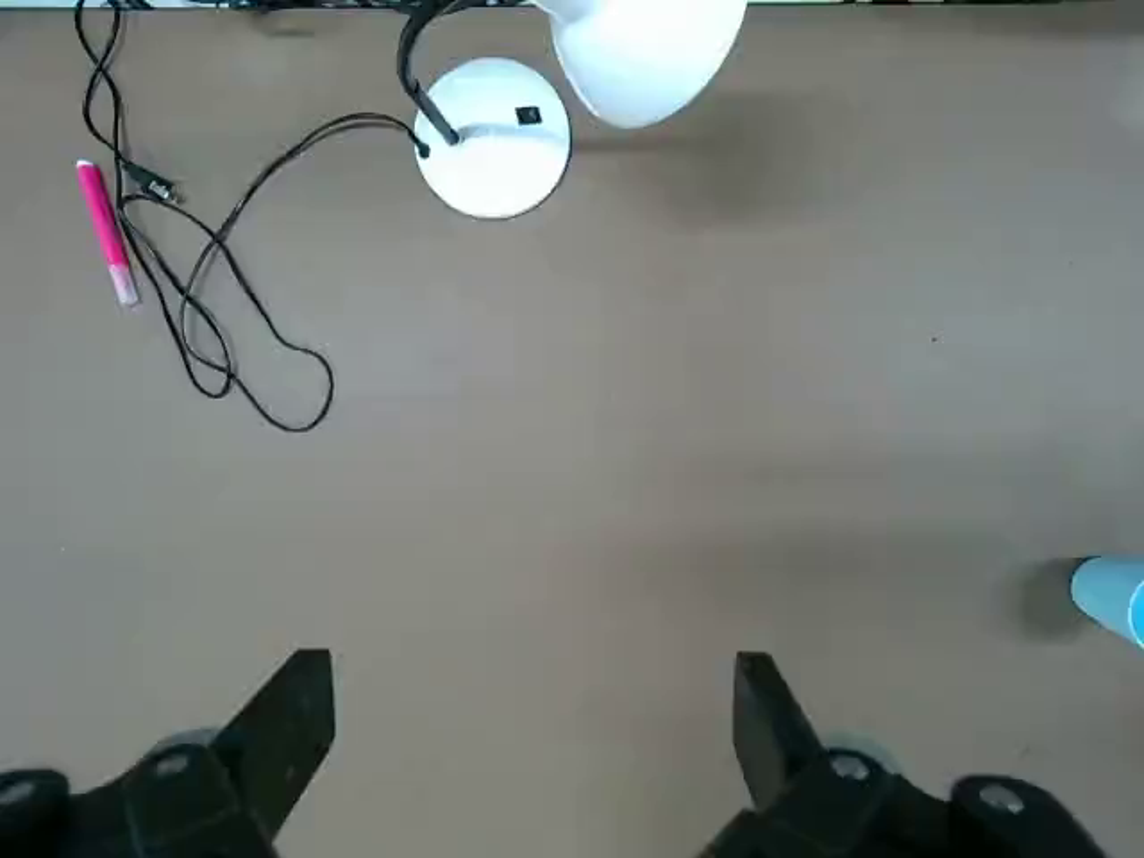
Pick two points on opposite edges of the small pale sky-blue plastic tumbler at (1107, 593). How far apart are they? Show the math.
Real size: about 6.6 cm
Opposite edges: (1107, 556), (1107, 628)
Size in the image = 628 - 556 = 72 px
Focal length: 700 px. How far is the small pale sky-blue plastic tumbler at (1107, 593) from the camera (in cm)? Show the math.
Depth = focal length * real size / size in the image = 700 * 6.6 / 72 = 64.2 cm
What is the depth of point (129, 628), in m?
0.664
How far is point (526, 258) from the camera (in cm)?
63.6
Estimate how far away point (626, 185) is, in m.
0.630
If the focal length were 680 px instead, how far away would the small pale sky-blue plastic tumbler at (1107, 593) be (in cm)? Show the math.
Depth = focal length * real size / size in the image = 680 * 6.6 / 72 = 62.3 cm
